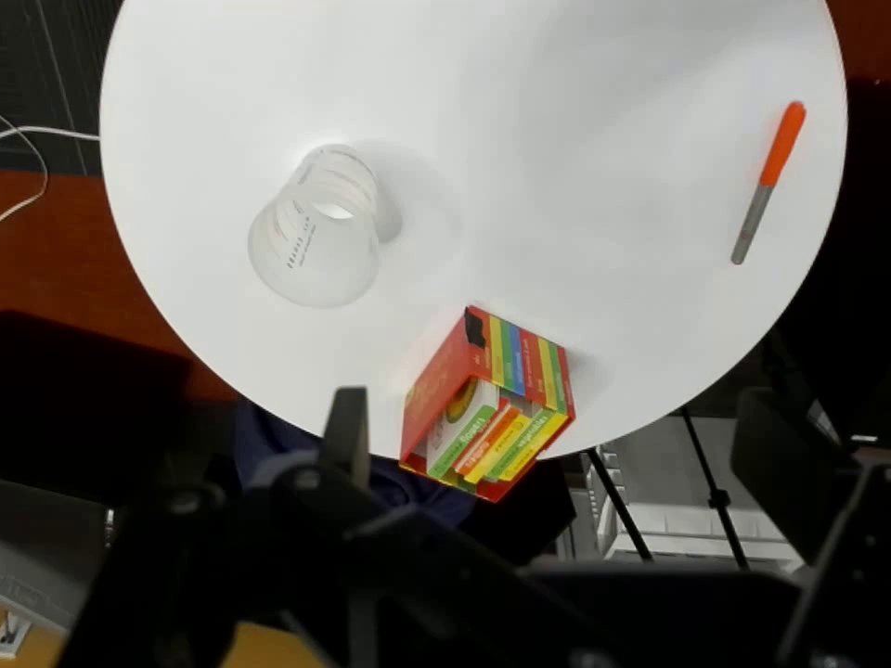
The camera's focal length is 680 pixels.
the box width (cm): 14
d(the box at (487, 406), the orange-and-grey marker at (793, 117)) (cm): 31
